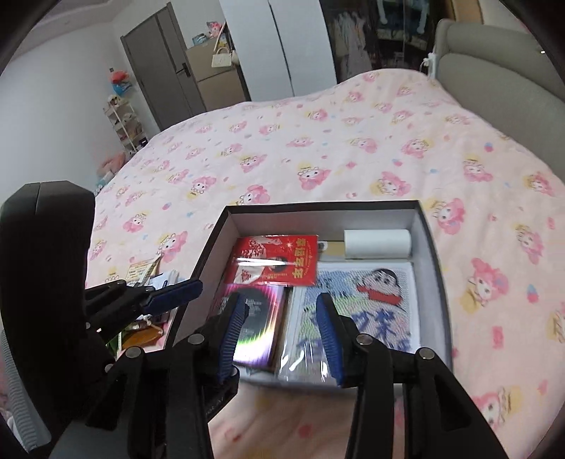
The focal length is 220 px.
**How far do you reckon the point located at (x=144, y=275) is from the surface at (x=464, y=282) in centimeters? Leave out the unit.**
57.8

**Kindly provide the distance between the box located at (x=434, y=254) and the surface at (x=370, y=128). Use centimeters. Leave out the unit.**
56.5

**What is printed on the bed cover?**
It has pink cartoon characters printed on a pale background.

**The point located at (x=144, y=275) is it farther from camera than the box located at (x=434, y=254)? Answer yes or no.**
Yes.

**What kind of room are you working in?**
I'm working in a bedroom.

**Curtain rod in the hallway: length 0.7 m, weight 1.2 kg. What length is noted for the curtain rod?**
0.7 m

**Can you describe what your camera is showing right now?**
My black gripper is over a dark-rimmed box holding a red packet, a white roll and a few flat packages, on a bed in a bedroom.

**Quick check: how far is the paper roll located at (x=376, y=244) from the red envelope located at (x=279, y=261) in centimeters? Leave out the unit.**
14.6

